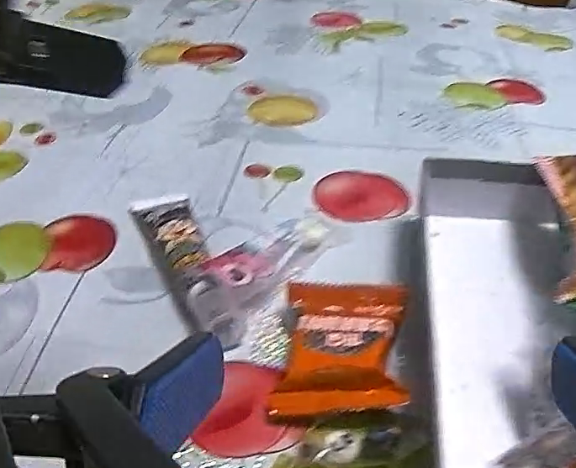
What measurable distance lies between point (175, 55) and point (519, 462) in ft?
1.615

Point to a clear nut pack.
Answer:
(546, 460)

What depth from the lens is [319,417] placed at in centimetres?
25.0

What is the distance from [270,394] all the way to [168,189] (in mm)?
184

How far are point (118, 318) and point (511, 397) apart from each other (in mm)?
190

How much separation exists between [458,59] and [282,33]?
183 mm

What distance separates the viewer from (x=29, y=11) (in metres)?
0.699

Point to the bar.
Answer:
(177,246)

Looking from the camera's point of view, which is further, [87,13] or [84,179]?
[87,13]

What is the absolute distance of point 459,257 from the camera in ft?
1.085

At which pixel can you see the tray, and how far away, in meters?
(475, 305), 0.303 meters

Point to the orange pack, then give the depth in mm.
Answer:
(340, 347), 259 mm

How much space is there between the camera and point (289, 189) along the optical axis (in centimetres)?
39.5

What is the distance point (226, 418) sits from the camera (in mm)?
257

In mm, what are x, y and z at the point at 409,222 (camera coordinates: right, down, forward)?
(72, -7, 366)

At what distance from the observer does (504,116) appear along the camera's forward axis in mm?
477

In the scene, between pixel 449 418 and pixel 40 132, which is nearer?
pixel 449 418

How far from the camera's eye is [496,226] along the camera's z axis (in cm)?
35.1

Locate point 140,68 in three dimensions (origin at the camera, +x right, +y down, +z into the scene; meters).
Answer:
(-0.140, -0.151, 0.559)

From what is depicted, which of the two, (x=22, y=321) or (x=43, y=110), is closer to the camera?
(x=22, y=321)

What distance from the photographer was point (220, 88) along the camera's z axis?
20.37 inches
